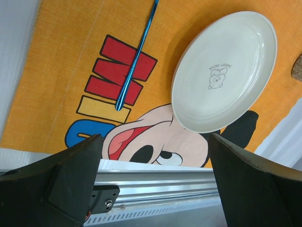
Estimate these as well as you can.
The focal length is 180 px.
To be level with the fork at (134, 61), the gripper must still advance 12.0 cm.
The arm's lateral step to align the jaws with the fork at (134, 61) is 2.6 cm to the left.
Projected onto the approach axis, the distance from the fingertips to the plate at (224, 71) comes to 16.9 cm.
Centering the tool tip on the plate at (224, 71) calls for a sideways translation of 11.5 cm to the right.
